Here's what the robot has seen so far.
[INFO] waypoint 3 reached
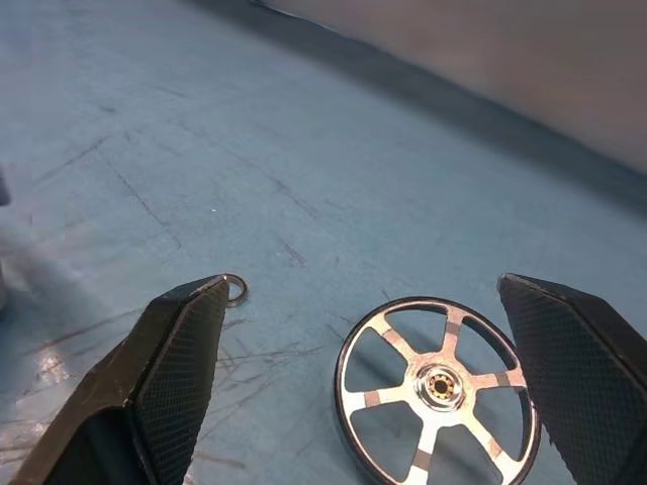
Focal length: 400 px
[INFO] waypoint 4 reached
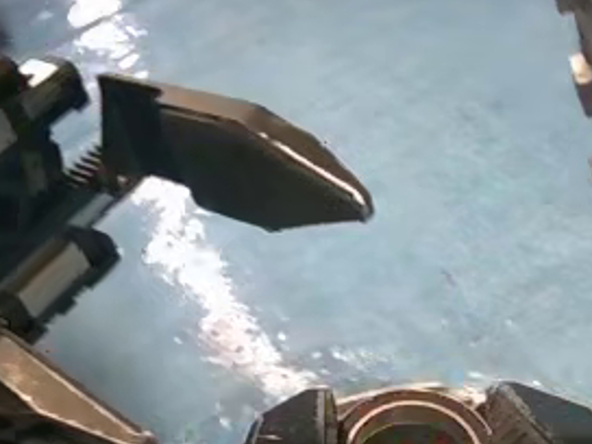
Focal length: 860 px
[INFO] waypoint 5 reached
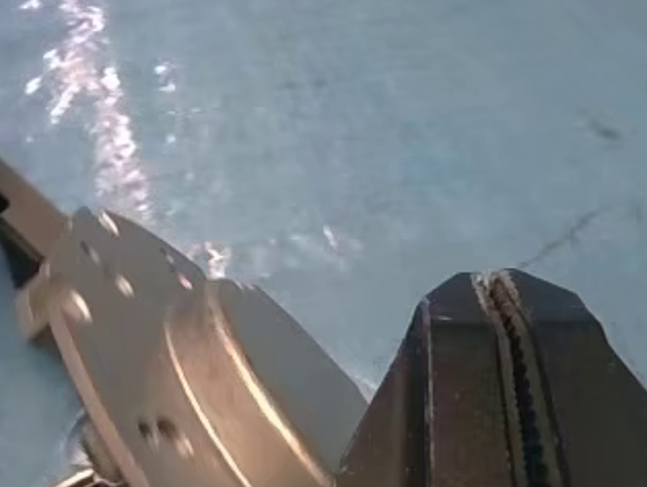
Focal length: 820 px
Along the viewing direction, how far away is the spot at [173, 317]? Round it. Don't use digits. thirteen centimetres
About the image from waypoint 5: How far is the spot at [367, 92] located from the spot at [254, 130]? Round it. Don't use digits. four centimetres
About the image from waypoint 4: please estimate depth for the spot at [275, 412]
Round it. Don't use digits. nine centimetres
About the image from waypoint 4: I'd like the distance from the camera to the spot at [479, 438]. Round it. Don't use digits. ten centimetres
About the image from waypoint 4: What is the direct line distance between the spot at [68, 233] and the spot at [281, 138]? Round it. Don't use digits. five centimetres
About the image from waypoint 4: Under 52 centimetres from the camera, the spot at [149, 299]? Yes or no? yes
